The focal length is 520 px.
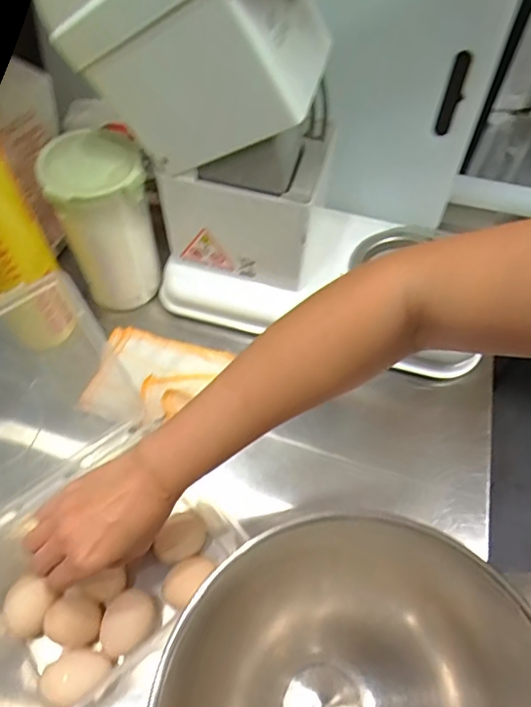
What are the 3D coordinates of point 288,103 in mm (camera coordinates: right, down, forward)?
(18, -201, 421)

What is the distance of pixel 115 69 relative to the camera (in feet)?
1.448

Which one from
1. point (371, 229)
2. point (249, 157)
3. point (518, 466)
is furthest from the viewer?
point (518, 466)

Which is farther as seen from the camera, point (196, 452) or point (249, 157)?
point (249, 157)

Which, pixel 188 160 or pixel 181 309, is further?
pixel 181 309

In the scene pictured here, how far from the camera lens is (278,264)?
59.6 cm

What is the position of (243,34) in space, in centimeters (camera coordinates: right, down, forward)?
(-1.6, -23.1, 37.9)

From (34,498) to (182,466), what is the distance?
0.425 ft

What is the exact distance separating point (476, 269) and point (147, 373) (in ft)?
1.346

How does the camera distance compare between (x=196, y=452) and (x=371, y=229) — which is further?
(x=371, y=229)

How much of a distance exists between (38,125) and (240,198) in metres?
0.295

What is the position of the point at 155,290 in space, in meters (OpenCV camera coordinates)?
(-0.141, -0.081, 0.671)

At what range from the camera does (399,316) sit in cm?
29.9

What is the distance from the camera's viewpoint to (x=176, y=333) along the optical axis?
73.3 cm

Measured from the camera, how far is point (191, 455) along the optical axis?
0.365 metres

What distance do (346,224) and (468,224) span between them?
10.55 inches

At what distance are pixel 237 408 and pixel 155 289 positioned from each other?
0.362 metres

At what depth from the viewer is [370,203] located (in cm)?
85.1

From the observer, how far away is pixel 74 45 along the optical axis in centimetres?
43.3

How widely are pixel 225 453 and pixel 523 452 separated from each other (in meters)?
1.370

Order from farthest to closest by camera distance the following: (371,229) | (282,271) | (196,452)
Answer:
(371,229)
(282,271)
(196,452)

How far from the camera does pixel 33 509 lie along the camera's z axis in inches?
15.89

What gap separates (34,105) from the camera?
0.624 m
